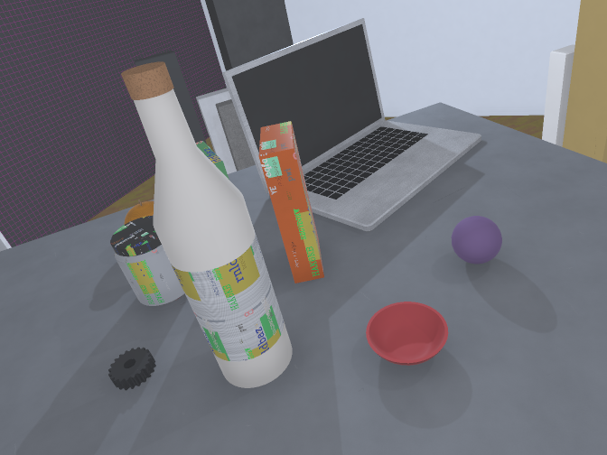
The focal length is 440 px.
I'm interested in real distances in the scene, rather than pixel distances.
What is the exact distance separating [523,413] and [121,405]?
1.247ft

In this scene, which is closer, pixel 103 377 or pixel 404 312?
pixel 404 312

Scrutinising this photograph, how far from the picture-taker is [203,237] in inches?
13.49

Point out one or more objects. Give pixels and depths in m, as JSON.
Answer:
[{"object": "laptop", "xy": [341, 126], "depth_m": 0.844}, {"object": "ball", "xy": [476, 239], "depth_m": 0.484}, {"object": "bottle", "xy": [210, 240], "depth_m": 0.345}, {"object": "bowl", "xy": [406, 333], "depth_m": 0.448}]

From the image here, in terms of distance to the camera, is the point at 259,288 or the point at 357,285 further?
the point at 357,285

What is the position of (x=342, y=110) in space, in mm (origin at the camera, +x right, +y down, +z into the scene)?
(75, -223, 838)

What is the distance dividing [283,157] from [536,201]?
1.211 feet

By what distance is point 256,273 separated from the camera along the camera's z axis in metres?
0.386

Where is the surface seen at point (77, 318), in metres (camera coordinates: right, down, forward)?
(-0.295, 0.119, 0.594)

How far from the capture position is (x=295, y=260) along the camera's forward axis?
53.8 cm

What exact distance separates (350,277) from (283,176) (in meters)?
0.157

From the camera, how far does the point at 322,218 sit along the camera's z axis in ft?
2.205

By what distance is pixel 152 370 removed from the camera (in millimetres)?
484

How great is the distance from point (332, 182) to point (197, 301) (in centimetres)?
40.3

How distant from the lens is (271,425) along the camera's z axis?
1.312 ft

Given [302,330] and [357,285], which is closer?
[302,330]

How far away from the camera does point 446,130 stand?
81.9 cm

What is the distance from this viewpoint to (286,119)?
0.755 m
